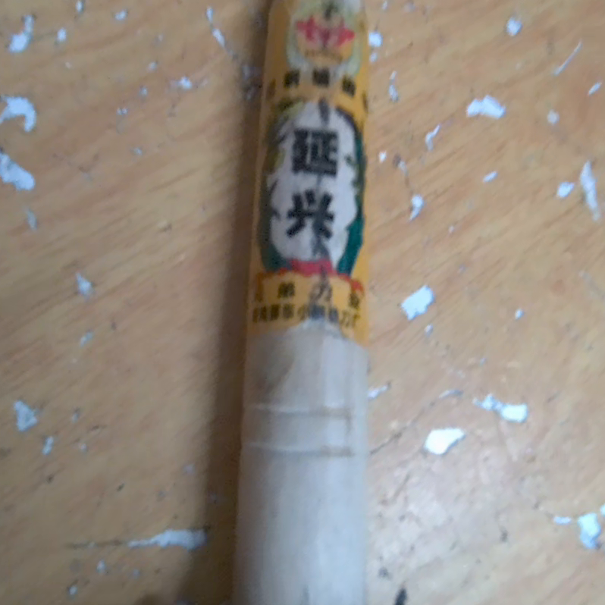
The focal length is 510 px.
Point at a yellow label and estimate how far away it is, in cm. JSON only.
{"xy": [305, 283], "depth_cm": 9.1}
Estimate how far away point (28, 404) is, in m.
0.096
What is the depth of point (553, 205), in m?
0.124
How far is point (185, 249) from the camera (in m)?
0.105
